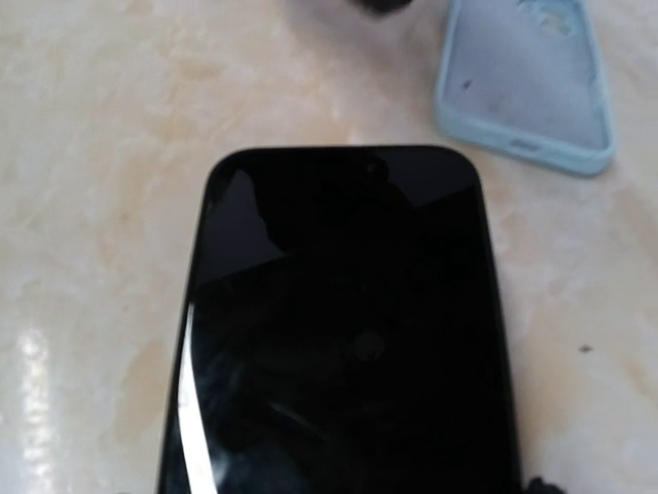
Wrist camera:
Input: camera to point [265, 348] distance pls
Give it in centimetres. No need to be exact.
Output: 11 cm
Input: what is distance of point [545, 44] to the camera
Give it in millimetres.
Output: 252 mm
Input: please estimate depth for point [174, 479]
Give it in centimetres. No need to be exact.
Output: 10 cm
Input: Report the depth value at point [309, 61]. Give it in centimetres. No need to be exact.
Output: 22 cm
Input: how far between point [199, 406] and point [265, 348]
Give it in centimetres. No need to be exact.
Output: 2 cm
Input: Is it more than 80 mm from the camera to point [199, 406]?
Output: Yes
